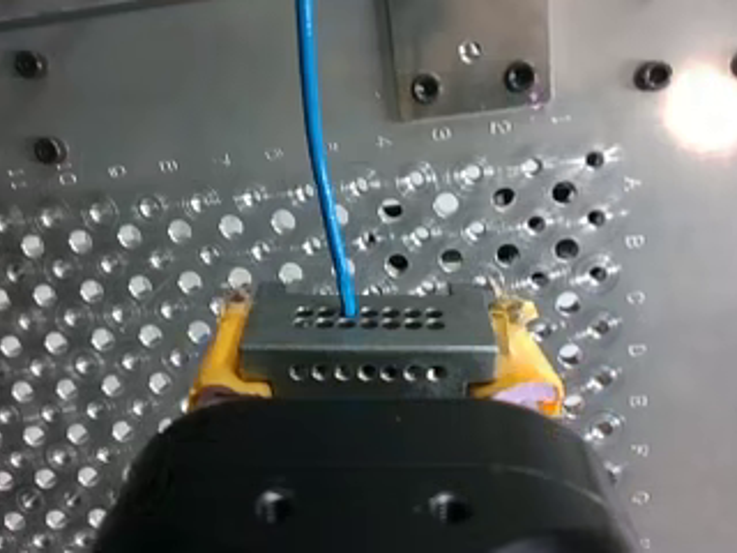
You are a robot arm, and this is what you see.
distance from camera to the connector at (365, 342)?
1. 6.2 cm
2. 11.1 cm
2

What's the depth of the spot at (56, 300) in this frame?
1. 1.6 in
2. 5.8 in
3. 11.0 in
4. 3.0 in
3

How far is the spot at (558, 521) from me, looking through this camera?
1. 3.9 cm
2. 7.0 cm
2

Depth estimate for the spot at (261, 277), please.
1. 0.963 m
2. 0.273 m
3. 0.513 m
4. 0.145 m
2

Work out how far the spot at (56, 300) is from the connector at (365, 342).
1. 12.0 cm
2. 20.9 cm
2

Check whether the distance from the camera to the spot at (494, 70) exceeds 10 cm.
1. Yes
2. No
1

